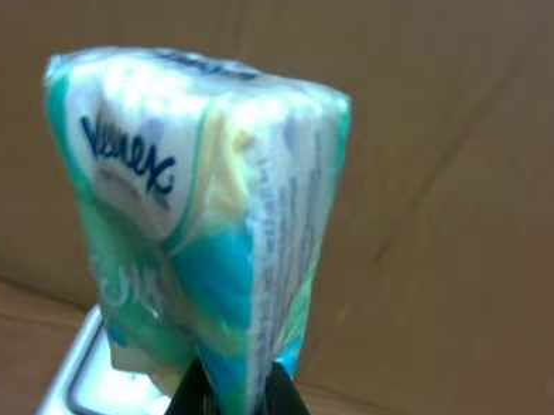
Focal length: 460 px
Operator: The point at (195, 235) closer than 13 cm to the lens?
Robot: yep
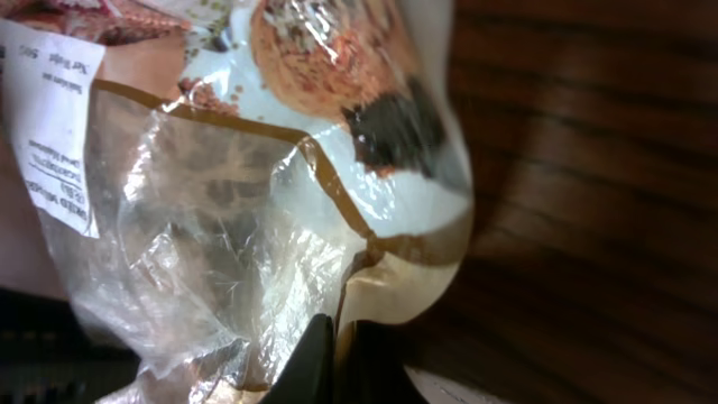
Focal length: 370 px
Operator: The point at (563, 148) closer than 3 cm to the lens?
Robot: nope
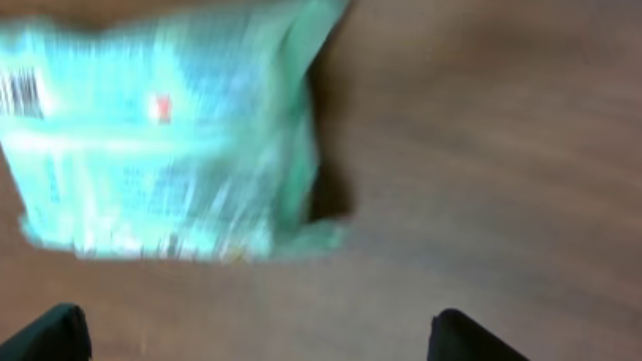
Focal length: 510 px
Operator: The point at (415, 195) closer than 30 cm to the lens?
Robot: yep
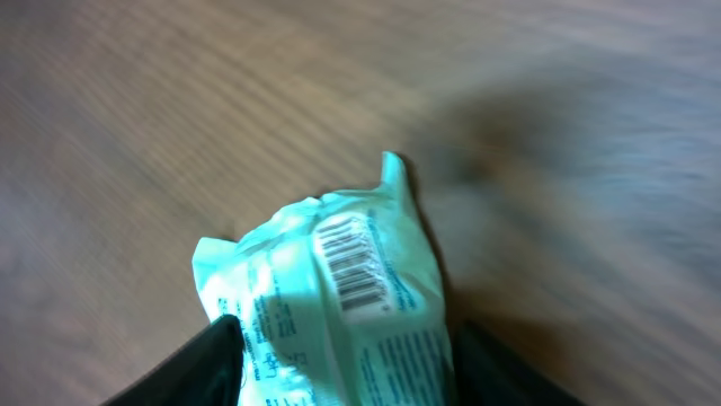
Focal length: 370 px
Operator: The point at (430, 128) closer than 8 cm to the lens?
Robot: nope
